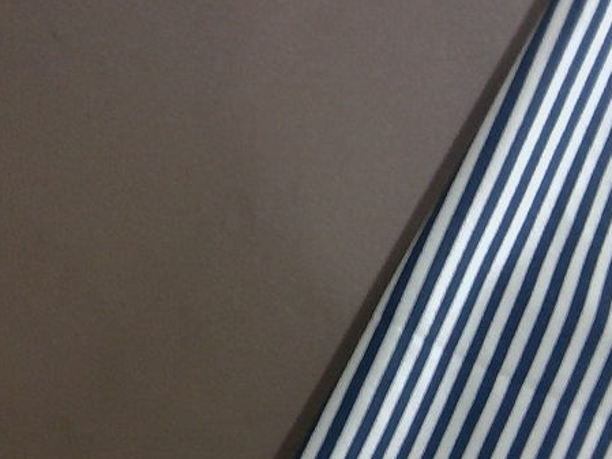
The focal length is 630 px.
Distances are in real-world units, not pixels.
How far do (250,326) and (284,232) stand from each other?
2.5 centimetres

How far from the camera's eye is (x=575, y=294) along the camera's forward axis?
165 mm

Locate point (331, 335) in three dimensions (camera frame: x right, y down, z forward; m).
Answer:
(0.006, 0.027, 0.160)

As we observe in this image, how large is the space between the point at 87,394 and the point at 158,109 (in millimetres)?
72

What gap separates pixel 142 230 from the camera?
155 mm

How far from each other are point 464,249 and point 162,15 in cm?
9.6

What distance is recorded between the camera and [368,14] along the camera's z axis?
165 mm

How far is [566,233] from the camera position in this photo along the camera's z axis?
6.56 inches

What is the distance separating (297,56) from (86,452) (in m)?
0.11

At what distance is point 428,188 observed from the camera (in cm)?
16.5

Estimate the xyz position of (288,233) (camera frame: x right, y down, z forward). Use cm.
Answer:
(-0.4, 0.1, 15.9)

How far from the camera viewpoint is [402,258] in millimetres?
163

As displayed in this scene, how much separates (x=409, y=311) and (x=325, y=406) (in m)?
0.03

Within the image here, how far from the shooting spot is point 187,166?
6.18 inches

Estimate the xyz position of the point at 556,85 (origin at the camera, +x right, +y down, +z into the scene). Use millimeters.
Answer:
(65, -37, 169)

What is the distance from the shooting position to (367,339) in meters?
0.16

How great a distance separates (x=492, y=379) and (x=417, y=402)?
0.02m

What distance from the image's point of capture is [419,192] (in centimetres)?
16.4
